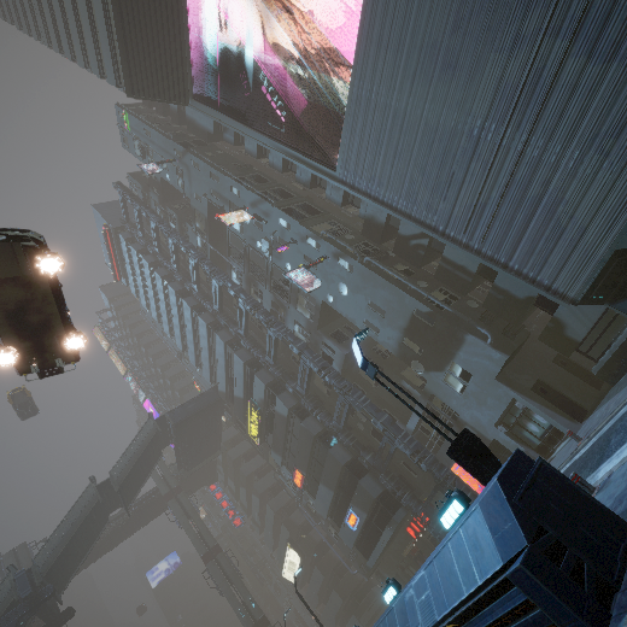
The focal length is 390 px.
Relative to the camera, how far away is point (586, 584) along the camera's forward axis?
5576 mm

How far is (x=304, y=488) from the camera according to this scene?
35.0 metres

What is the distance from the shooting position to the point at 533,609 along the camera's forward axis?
19.7 feet

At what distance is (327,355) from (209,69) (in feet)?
137

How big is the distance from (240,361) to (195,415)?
11.1 meters

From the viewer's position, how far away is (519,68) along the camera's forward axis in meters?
11.9

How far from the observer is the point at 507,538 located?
20.2 feet

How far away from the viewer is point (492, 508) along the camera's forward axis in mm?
6525

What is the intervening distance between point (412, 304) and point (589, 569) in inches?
633

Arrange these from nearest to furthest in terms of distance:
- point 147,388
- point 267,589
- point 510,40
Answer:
point 510,40 → point 147,388 → point 267,589

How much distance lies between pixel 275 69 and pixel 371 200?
3228 cm

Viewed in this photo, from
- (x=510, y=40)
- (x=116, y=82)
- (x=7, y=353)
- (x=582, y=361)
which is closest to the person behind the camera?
(x=7, y=353)

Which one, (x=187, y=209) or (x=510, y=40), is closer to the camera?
(x=510, y=40)

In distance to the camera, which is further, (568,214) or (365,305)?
(365,305)

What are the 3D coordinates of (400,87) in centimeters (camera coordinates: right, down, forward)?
(357, -925, 1515)

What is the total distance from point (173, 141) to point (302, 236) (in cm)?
1767

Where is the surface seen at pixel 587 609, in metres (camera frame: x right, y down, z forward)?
(3.76, 4.03, 5.35)

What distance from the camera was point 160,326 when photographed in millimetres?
53689

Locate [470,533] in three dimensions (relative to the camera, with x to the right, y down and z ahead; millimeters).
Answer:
(2812, 3900, 6979)

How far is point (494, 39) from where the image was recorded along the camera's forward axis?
476 inches

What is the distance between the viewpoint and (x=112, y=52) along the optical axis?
26586 mm

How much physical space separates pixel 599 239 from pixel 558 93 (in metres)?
4.84

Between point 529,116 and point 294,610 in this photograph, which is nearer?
point 529,116
